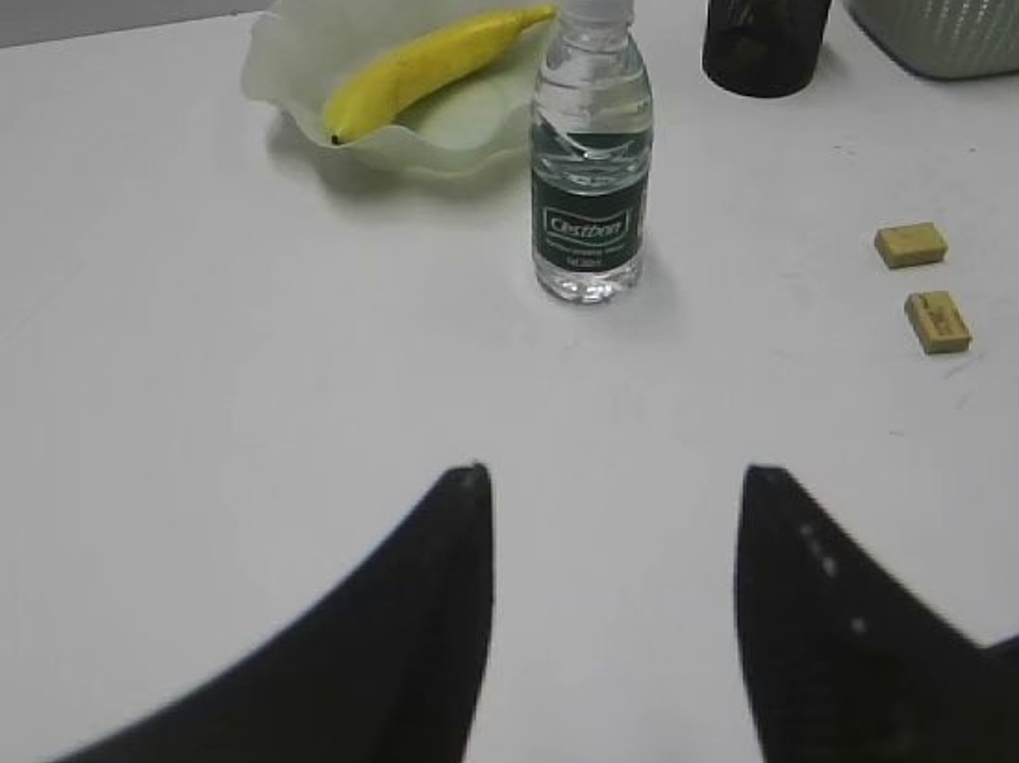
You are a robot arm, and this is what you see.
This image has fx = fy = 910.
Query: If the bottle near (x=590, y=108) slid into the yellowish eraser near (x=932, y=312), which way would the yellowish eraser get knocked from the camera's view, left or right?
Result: right
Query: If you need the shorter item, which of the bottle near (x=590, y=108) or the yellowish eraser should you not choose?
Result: the bottle
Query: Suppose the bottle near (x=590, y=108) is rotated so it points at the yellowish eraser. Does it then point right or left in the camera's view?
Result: right
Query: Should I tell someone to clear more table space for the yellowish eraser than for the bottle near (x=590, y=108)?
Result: no
